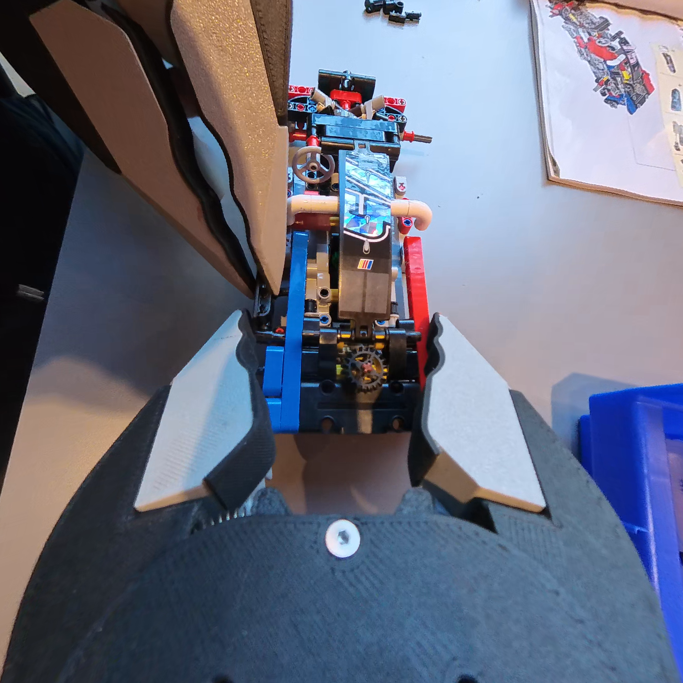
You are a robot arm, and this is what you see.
Do you think the surface at (630, 467) or the surface at (487, 141) is closer to the camera? Tell me briefly. The closer one is the surface at (630, 467).
Of the two, the surface at (66, 135) and the surface at (325, 481), which one is farther back? Tell me briefly. The more distant is the surface at (66, 135).
Estimate depth: the surface at (652, 65). Tell me briefly. About 29 cm.
Depth of the surface at (535, 15) from the viewer? Tell me briefly. Somewhere near 29 cm.
What distance separates the surface at (56, 128) from the camera? Tell me briefly. Its depth is about 27 cm.
